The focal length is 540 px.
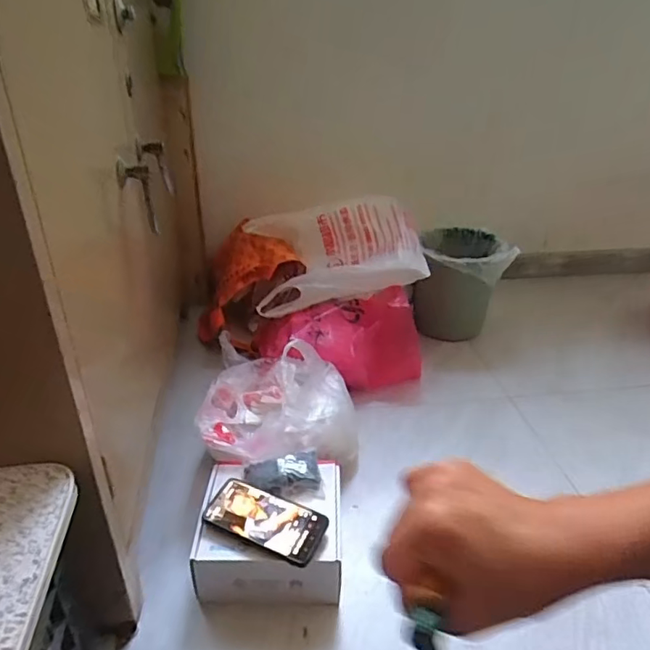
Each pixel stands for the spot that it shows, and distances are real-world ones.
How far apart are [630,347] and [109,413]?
4.325ft

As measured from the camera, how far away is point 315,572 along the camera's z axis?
708mm

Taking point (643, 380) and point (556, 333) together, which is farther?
point (556, 333)

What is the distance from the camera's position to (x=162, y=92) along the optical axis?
1.250 meters

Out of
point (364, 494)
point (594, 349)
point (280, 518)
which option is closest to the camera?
point (280, 518)

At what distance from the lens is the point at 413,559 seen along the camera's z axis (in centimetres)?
29.4

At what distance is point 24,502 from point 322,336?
0.697 m

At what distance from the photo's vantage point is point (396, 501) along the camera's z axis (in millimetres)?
957

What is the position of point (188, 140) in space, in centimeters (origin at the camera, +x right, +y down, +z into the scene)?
(-34.1, -46.1, 133.1)

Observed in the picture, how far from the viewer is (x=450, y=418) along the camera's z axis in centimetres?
112.4

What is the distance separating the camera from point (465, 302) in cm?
133.0

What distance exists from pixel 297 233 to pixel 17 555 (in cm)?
96.6

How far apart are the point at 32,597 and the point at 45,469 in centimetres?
14.4

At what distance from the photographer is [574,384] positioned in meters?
1.232

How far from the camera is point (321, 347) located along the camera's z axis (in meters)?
1.127

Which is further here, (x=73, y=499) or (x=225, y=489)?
(x=225, y=489)

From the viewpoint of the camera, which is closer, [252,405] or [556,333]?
[252,405]

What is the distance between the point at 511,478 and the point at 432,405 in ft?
0.695

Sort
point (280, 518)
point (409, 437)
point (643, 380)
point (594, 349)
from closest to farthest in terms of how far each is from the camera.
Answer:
point (280, 518)
point (409, 437)
point (643, 380)
point (594, 349)

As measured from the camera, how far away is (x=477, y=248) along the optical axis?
138.8cm

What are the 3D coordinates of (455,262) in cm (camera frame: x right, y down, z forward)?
(30.7, -14.8, 126.3)

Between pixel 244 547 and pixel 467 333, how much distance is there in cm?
86.0

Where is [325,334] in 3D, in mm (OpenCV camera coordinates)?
(1, 21, 1129)
